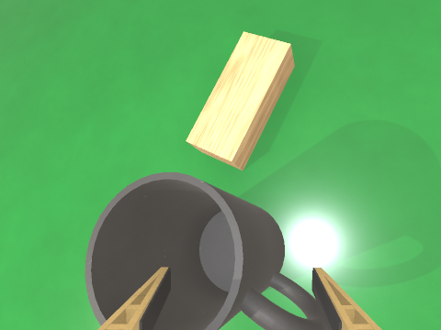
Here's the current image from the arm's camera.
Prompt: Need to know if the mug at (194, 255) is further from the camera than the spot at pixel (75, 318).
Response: Nope

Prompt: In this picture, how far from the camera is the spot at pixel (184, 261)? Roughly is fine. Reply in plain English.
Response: Looks like 19 centimeters.

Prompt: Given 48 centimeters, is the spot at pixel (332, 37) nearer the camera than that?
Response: Yep

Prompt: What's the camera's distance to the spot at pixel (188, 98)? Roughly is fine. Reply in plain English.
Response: It's about 26 centimeters away.

